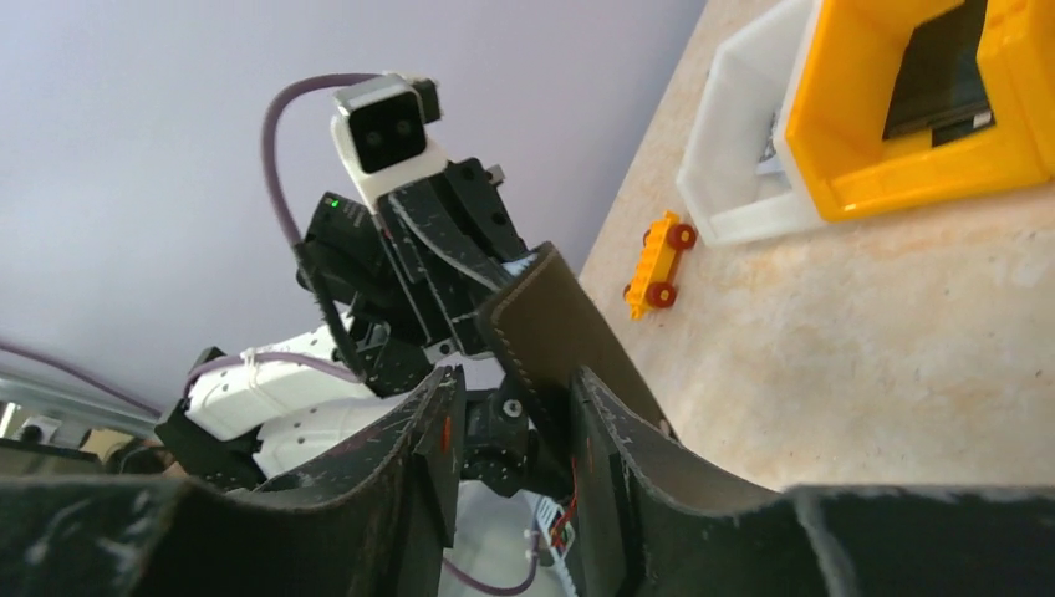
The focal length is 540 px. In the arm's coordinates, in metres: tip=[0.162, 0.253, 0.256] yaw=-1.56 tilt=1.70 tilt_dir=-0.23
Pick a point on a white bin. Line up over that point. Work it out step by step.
White bin: at (727, 143)
Where the gripper would land: (537, 386)
Offset right in the picture: about 0.048 m
Offset up in the picture: about 0.355 m
Picture right, in the arm's axes = (cos(yaw), sin(yaw)) = (cos(-1.56), sin(-1.56)) = (0.011, -1.000)
Picture up, in the arm's axes = (-sin(yaw), cos(yaw)) = (1.000, 0.011)
Move = offset right * picture right + offset up * picture up = 0.048 * (0.011, -1.000) + 0.355 * (1.000, 0.011) = (0.356, -0.044) m
New position = tip + move = (0.162, 0.253) + (0.356, -0.044) = (0.518, 0.209) m
Length of the move = sqrt(0.356^2 + (-0.044)^2) = 0.359 m
Lined up before the move (within 0.02 m)? 0.359 >= 0.02, so no
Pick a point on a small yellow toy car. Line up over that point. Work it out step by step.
Small yellow toy car: at (650, 292)
Where the gripper would land: (537, 386)
Offset right in the picture: about -0.106 m (as if seen from straight overhead; perspective puts the point's pixel right of the landing spot)
Offset up in the picture: about 0.341 m
Picture right, in the arm's axes = (cos(yaw), sin(yaw)) = (cos(-1.56), sin(-1.56)) = (0.011, -1.000)
Picture up, in the arm's axes = (-sin(yaw), cos(yaw)) = (1.000, 0.011)
Move = offset right * picture right + offset up * picture up = -0.106 * (0.011, -1.000) + 0.341 * (1.000, 0.011) = (0.340, 0.110) m
New position = tip + move = (0.162, 0.253) + (0.340, 0.110) = (0.502, 0.363) m
Length of the move = sqrt(0.340^2 + 0.110^2) = 0.357 m
Lined up before the move (within 0.02 m)? 0.357 >= 0.02, so no
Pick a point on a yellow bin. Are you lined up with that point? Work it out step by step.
Yellow bin: at (870, 174)
Where the gripper would land: (537, 386)
Offset right in the picture: about 0.090 m
Offset up in the picture: about 0.194 m
Picture right, in the arm's axes = (cos(yaw), sin(yaw)) = (cos(-1.56), sin(-1.56)) = (0.011, -1.000)
Picture up, in the arm's axes = (-sin(yaw), cos(yaw)) = (1.000, 0.011)
Move = offset right * picture right + offset up * picture up = 0.090 * (0.011, -1.000) + 0.194 * (1.000, 0.011) = (0.195, -0.088) m
New position = tip + move = (0.162, 0.253) + (0.195, -0.088) = (0.357, 0.165) m
Length of the move = sqrt(0.195^2 + (-0.088)^2) = 0.214 m
Lined up (within 0.02 m)? 0.214 >= 0.02, so no
